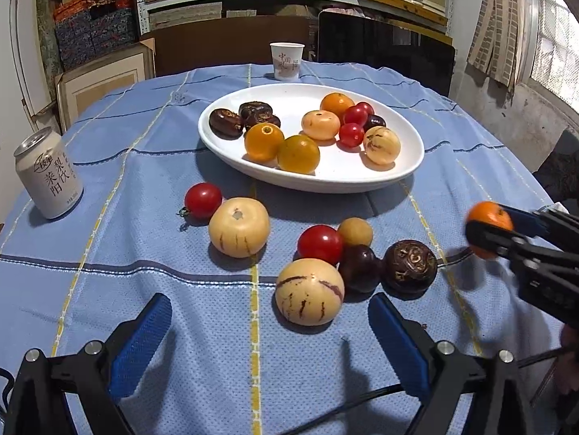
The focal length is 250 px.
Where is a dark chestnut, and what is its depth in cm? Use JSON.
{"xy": [226, 122], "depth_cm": 25.0}
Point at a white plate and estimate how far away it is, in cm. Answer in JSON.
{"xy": [341, 172], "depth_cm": 23.0}
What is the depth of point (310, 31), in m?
1.01
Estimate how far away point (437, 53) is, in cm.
100.9
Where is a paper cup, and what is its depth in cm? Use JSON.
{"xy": [287, 55], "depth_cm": 41.7}
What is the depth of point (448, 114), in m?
0.40
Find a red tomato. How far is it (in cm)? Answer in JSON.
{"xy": [320, 241], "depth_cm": 15.4}
